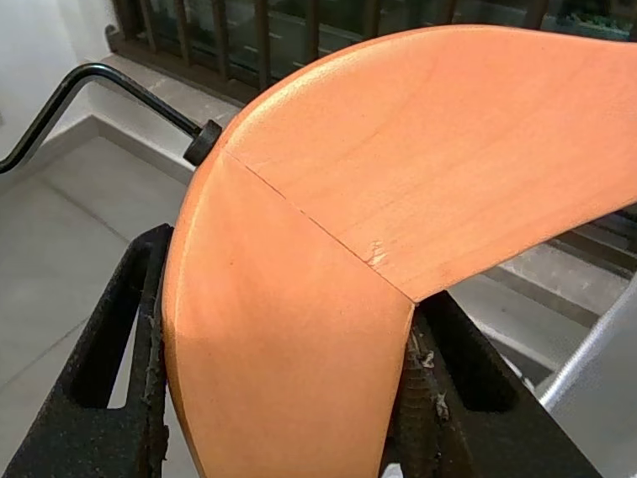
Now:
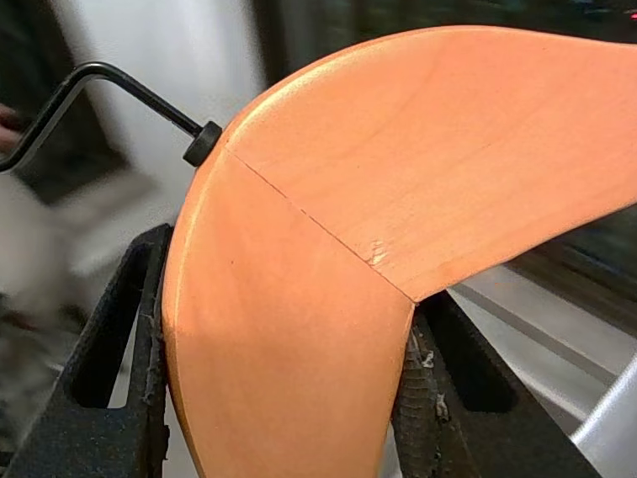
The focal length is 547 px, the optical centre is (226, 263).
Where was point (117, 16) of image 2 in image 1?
out of view
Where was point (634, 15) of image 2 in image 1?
out of view
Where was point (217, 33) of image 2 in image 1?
out of view
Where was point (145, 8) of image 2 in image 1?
out of view
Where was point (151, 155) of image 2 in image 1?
out of view
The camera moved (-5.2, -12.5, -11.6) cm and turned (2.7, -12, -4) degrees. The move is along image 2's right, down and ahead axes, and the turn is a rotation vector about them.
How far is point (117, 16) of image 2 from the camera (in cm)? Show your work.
In image 1: out of view, so can't triangulate
Estimated depth ~ 144.3 cm
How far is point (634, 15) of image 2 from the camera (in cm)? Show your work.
In image 1: out of view, so can't triangulate
Estimated depth ~ 72.3 cm
